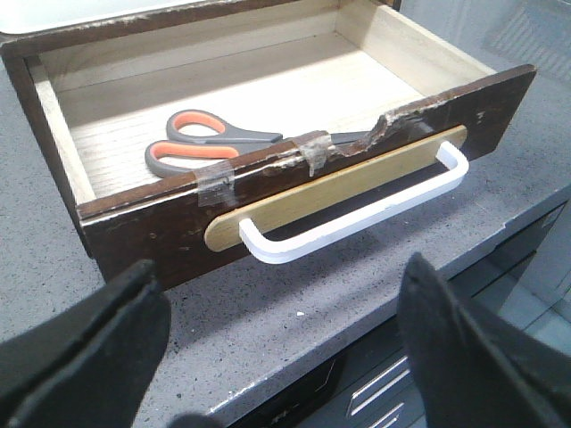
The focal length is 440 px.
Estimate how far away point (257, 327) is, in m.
0.363
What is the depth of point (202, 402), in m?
0.320
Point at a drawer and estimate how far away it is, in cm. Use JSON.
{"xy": [300, 67], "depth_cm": 42.7}
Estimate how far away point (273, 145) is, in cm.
23.9
